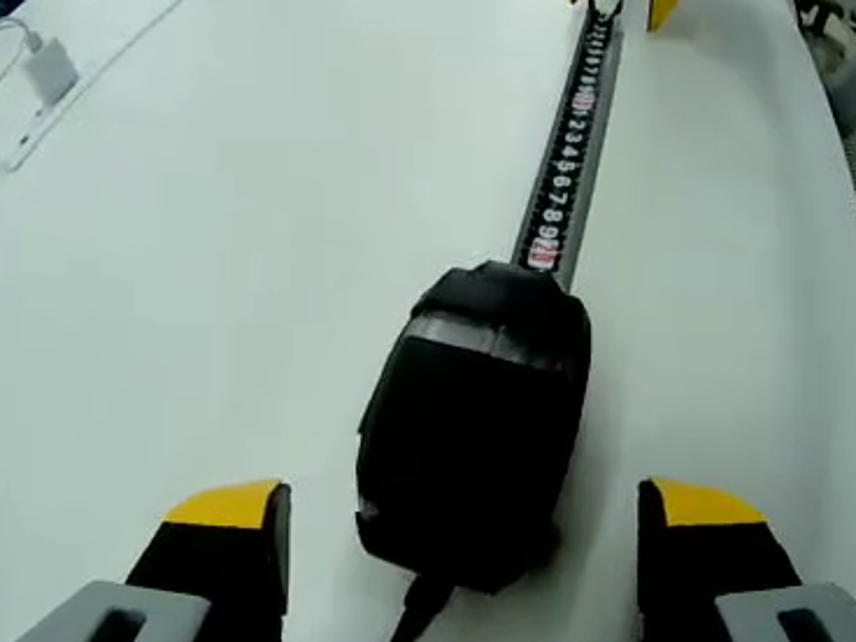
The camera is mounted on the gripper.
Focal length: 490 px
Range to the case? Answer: 0.089 m.
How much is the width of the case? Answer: 0.041 m.
